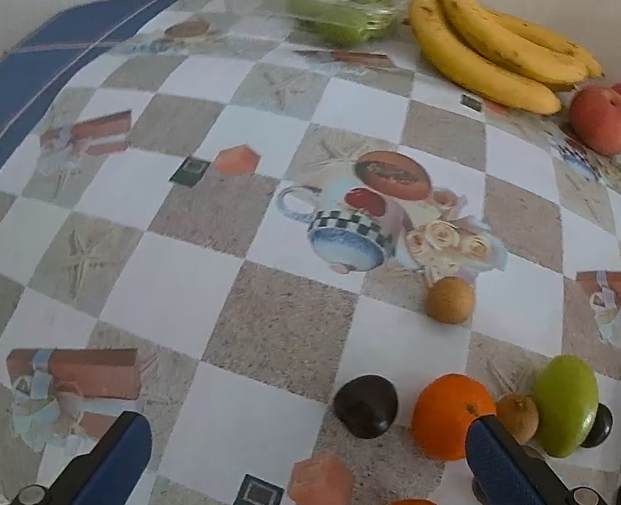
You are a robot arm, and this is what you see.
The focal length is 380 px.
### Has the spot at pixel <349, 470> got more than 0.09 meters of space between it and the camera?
yes

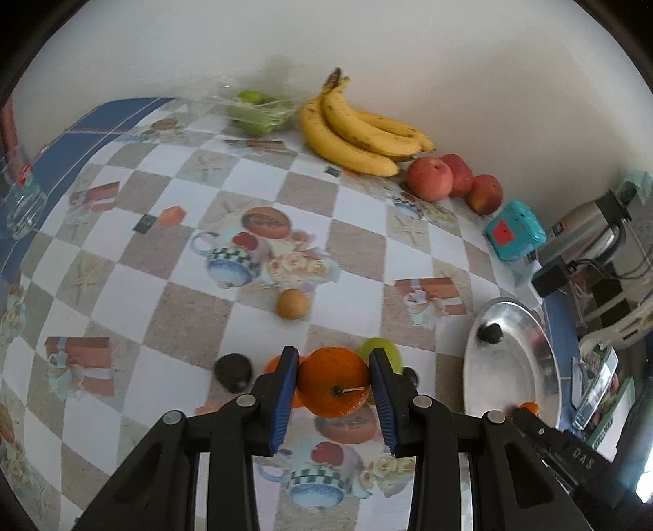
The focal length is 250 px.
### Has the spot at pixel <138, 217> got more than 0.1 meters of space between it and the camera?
yes

